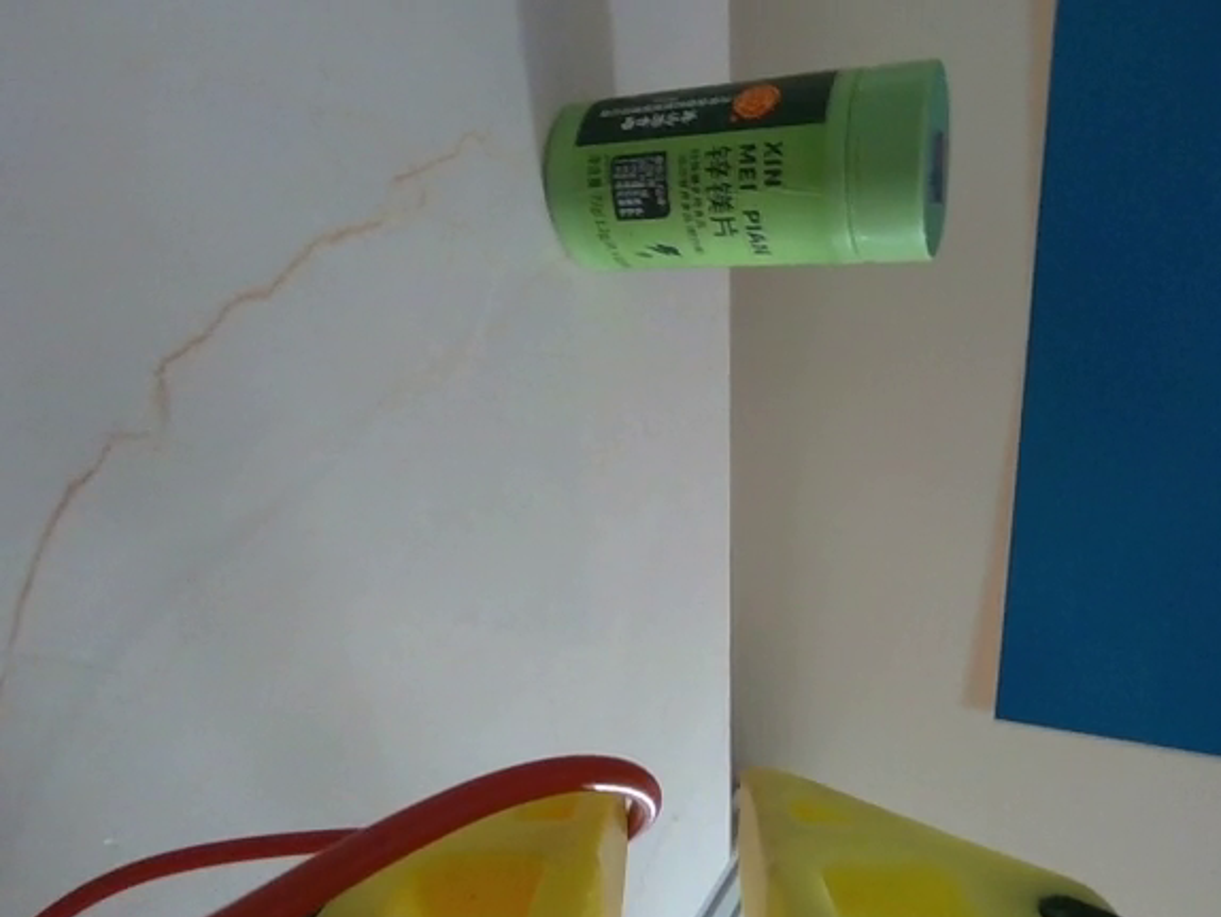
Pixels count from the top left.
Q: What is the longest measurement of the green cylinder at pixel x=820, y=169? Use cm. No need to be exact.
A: Maybe 11 centimeters.
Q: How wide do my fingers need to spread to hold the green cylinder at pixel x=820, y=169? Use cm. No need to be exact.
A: Around 5 centimeters, I'd say.
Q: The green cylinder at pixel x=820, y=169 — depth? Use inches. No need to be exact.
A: The green cylinder at pixel x=820, y=169 sits about 8 inches away.
